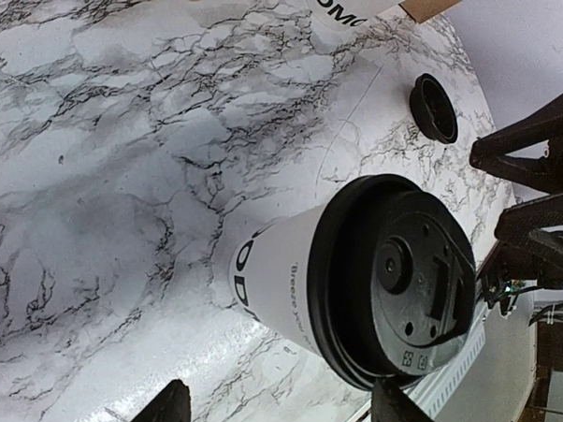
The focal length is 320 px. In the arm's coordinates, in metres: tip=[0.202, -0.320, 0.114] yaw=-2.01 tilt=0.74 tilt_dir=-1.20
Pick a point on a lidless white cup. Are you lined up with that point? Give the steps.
Lidless white cup: pixel (340, 14)
Going straight down, the gripper lands at: (189, 330)
Error right in the image: about 0.123 m
Error up in the image: about 0.265 m
Image right, in the arm's axes = (cos(yaw), sin(yaw)) = (cos(-2.01), sin(-2.01)) = (-0.425, -0.905)
Image up, in the arm's axes = (-sin(yaw), cos(yaw)) = (0.905, -0.425)
Move = error right * image right + error up * image up = 0.123 * (-0.425, -0.905) + 0.265 * (0.905, -0.425) = (0.188, -0.224) m
Target = tip + move = (0.202, -0.320) + (0.188, -0.224) = (0.390, -0.544) m
Length of the move = sqrt(0.188^2 + (-0.224)^2) = 0.292 m
Lined up (within 0.02 m)? 0.292 >= 0.02, so no
